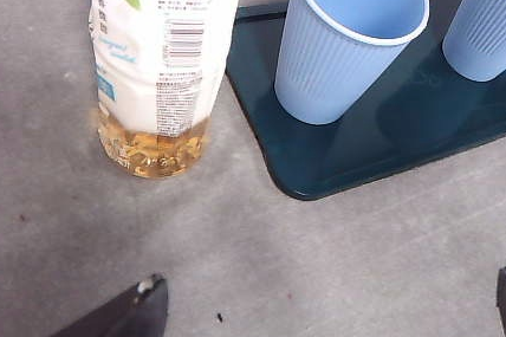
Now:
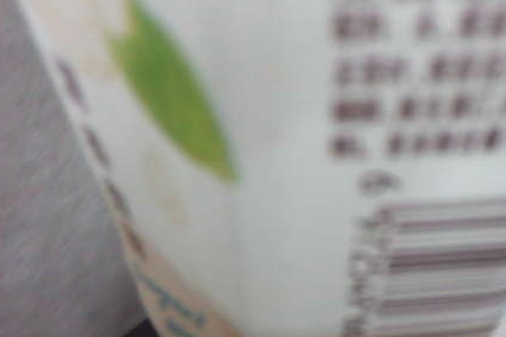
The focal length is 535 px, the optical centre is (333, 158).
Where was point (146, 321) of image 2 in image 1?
on the gripper
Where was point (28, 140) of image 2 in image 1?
out of view
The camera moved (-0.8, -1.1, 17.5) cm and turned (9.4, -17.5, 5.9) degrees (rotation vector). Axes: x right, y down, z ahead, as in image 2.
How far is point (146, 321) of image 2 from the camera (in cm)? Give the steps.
In image 1: it moves with the camera, so can't triangulate
Depth: about 9.8 cm
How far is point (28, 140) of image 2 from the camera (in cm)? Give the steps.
In image 1: out of view, so can't triangulate
Depth: about 23.6 cm
